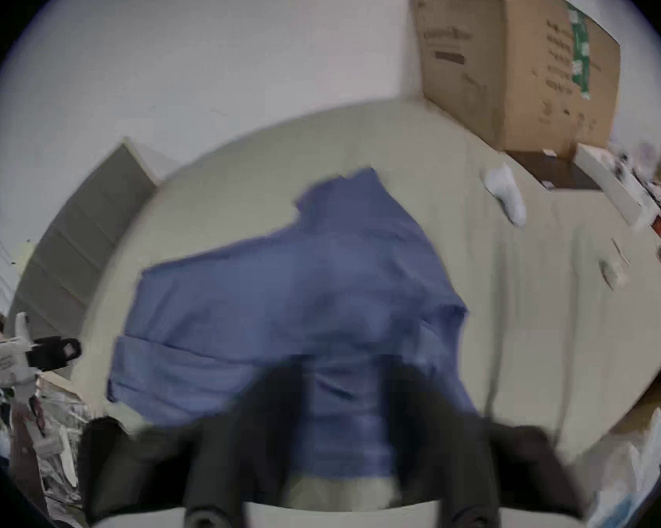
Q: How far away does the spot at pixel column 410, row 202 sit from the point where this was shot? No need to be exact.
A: about 14 in
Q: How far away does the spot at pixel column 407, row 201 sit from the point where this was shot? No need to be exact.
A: about 14 in
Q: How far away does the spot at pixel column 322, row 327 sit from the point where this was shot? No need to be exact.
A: about 10 in
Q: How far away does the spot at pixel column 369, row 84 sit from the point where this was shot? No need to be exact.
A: about 29 in
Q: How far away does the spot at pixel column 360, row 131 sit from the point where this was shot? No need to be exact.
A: about 23 in
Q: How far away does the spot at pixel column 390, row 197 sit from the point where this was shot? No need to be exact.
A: about 14 in
